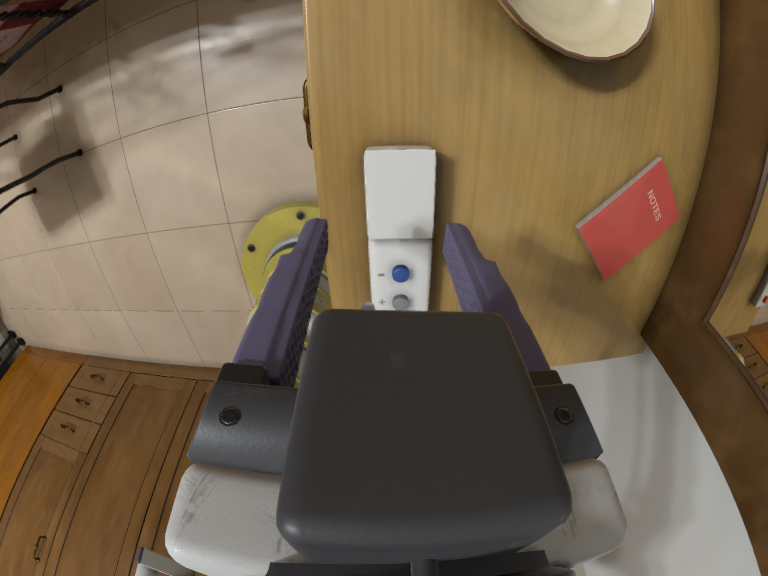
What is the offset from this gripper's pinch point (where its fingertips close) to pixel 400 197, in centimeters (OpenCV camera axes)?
(1.0, -3.4, 5.2)

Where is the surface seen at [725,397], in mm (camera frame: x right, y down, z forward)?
(323, 104, 182)

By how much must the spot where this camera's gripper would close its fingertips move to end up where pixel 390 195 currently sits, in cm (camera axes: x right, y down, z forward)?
(0.3, -3.5, 5.2)

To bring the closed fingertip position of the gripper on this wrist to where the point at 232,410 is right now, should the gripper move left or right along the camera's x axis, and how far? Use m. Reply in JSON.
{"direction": "left", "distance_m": 0.031}

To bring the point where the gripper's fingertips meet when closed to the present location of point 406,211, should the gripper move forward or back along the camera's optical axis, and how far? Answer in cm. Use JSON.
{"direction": "forward", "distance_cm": 5.8}

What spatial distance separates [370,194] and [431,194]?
4.1cm

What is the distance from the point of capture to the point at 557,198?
23.9 cm

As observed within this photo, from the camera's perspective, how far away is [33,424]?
0.848 metres

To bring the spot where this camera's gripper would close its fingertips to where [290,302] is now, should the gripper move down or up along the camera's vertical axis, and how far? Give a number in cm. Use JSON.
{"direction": "down", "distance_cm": 3.1}

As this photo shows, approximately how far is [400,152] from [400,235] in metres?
0.060

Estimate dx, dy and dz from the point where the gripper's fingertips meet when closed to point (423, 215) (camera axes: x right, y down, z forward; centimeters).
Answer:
(2.6, -2.4, 6.0)

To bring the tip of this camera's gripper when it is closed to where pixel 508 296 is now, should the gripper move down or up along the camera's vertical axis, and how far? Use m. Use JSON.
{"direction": "down", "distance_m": 0.030}

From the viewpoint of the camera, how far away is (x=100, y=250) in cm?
92.6

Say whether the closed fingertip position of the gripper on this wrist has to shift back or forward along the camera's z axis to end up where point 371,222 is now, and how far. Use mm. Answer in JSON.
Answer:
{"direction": "forward", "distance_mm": 63}

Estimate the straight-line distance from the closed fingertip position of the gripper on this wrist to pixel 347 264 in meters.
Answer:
0.113

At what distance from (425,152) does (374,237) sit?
0.071 meters

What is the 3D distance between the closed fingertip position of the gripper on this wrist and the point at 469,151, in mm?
108

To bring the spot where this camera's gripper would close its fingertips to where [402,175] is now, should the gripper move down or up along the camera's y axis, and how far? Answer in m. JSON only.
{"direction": "up", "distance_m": 0.047}

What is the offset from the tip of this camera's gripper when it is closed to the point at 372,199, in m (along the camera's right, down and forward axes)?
(-0.009, -0.033, 0.053)

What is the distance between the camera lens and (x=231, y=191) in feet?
2.760
